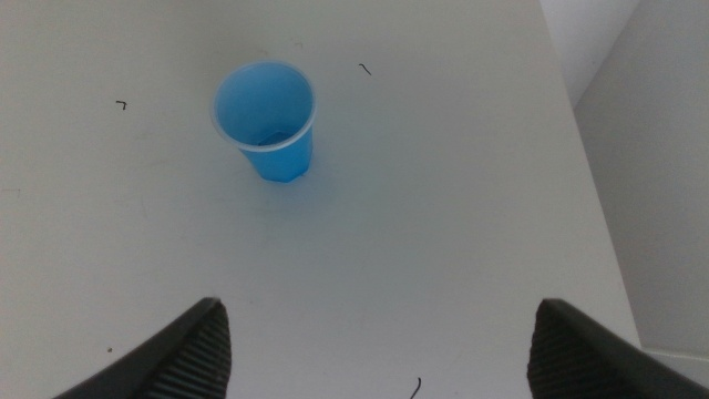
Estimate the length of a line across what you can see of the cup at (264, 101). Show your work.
True size ~ 7.8 cm
Endpoints: (257, 170), (269, 61)
Apparent size = sqrt((269 - 257)**2 + (170 - 61)**2) = 110 px
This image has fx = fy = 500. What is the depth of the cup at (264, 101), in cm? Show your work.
Distance = focal length * true size / apparent size = 500 * 7.8 / 110 = 35.5 cm
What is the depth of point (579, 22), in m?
0.598
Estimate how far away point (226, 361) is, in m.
0.115
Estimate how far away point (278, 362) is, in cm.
35.7
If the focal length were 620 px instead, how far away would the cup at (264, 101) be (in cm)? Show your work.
Distance = focal length * true size / apparent size = 620 * 7.8 / 110 = 44.0 cm
